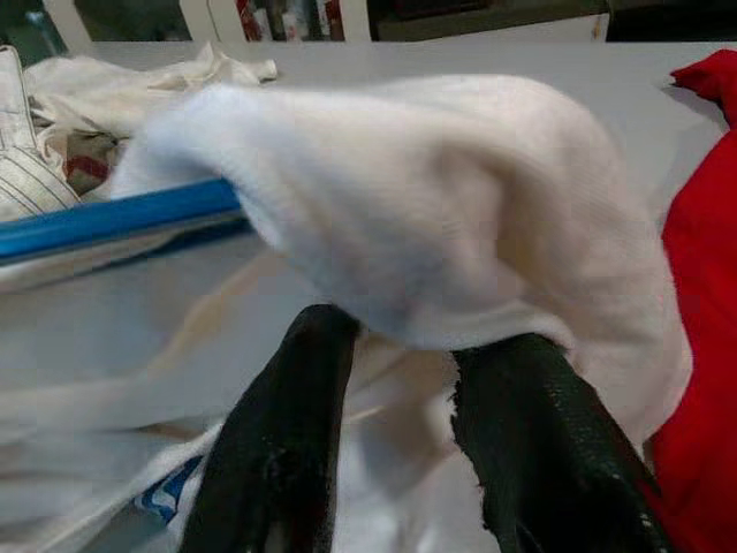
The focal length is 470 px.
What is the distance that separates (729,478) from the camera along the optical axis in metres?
0.15

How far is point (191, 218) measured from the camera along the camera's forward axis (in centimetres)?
6.6

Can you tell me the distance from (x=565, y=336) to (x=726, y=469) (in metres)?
0.12

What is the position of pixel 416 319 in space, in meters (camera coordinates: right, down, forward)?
(0.007, 0.007, 0.070)

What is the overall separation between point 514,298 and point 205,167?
5.2 cm

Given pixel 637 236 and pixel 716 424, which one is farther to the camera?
pixel 716 424

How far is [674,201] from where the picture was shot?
11.85 inches

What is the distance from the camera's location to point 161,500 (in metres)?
0.16

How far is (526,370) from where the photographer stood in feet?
0.22

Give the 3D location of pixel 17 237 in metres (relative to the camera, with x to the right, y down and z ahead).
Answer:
(-0.052, -0.005, 0.068)

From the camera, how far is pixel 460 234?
64mm

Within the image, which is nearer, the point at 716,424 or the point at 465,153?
the point at 465,153

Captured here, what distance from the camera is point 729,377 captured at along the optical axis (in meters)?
0.18

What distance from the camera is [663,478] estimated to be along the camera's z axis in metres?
0.16

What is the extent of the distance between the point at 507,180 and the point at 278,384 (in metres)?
0.04

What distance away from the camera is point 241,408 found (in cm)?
6.8

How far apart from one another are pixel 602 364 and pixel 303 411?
7.1 cm

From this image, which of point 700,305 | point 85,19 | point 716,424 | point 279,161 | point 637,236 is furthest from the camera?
point 85,19

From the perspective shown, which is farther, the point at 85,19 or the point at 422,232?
the point at 85,19

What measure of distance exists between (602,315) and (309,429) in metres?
0.06

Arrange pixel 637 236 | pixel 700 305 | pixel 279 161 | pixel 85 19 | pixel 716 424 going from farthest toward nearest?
pixel 85 19, pixel 700 305, pixel 716 424, pixel 637 236, pixel 279 161

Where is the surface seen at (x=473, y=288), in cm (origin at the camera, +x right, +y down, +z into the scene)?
(1.6, 0.3, 6.9)

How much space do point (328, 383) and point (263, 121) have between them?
3.7cm
